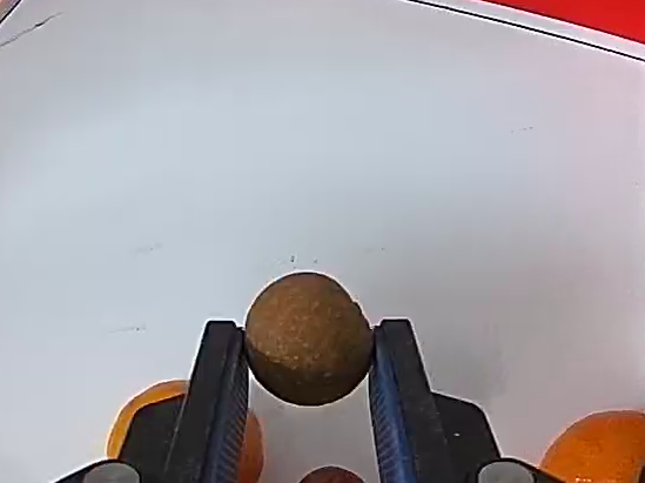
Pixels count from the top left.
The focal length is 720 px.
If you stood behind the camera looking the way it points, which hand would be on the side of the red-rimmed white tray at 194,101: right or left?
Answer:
left
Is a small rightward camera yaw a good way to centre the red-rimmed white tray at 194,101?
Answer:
no
